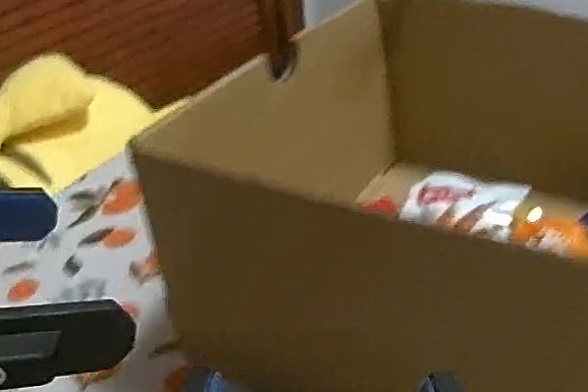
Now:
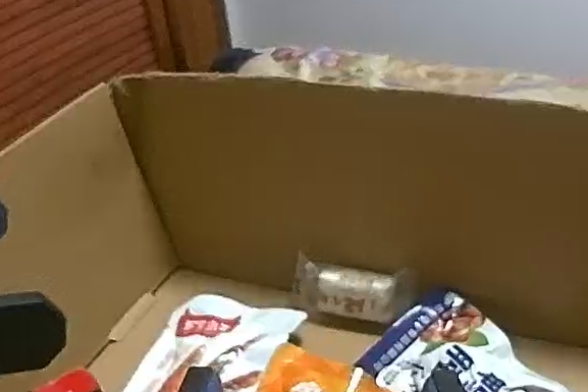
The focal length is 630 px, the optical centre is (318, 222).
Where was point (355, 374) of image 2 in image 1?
[577, 230]
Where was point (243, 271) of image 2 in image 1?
[453, 163]
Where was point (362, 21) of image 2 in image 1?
hidden
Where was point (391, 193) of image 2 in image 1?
out of view
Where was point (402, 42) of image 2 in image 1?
hidden
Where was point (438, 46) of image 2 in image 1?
hidden
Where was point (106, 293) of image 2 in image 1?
[353, 167]
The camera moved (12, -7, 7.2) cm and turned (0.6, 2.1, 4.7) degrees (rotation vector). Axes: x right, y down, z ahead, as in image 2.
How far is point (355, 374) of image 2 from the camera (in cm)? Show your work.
Same point in image 1: (577, 230)
Lens distortion: too large to triangulate
Depth by eye ≈ 27.7 cm
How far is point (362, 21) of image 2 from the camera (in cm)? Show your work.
Same point in image 1: hidden, so can't triangulate
Depth by eye ≈ 207.3 cm
